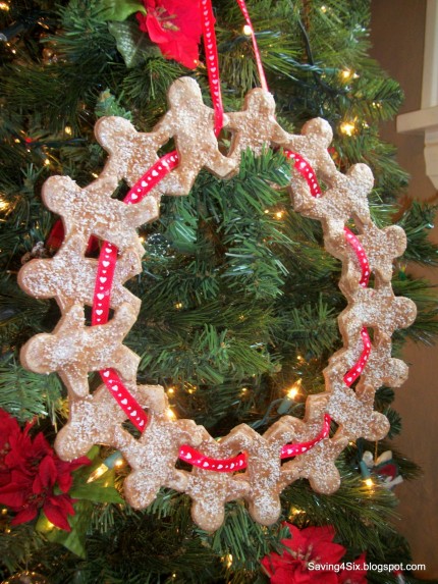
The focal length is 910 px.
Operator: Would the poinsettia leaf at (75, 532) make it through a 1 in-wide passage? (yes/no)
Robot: No.
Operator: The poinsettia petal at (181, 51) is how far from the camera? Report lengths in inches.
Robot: Around 24.9 in.
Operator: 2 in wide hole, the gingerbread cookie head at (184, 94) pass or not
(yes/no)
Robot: Yes.
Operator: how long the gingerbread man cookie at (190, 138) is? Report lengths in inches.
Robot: Around 3.1 in.
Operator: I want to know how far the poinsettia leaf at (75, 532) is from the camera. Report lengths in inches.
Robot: Around 24.8 in.
